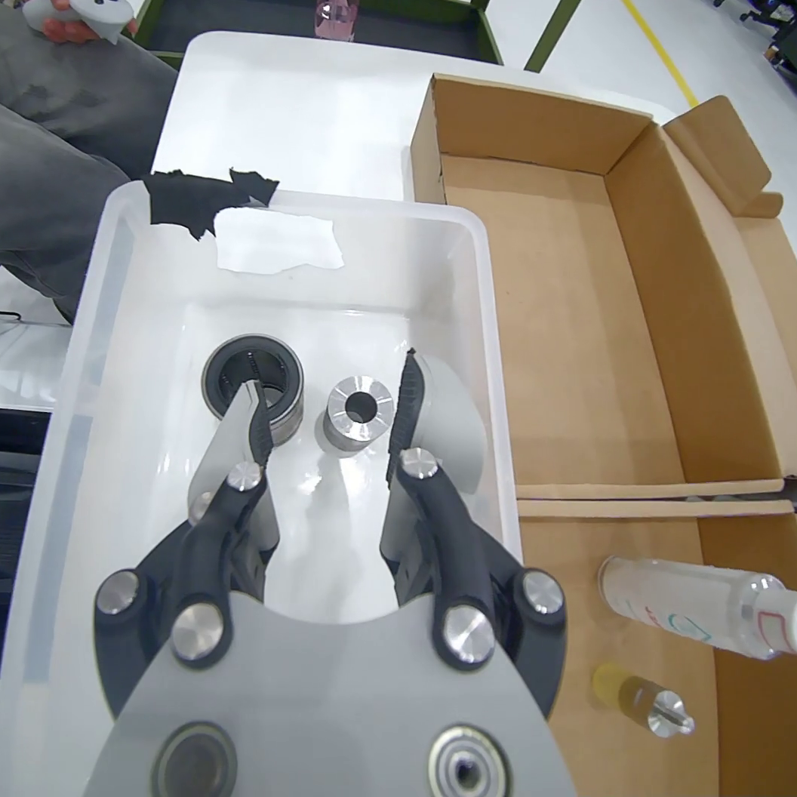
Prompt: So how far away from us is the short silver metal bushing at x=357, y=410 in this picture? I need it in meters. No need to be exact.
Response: around 0.22 meters

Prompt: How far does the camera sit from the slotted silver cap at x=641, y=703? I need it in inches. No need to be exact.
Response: around 7 inches

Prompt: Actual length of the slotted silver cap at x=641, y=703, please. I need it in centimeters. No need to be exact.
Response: around 6 centimeters

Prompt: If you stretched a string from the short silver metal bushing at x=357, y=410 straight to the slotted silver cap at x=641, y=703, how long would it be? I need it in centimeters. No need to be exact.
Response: around 23 centimeters

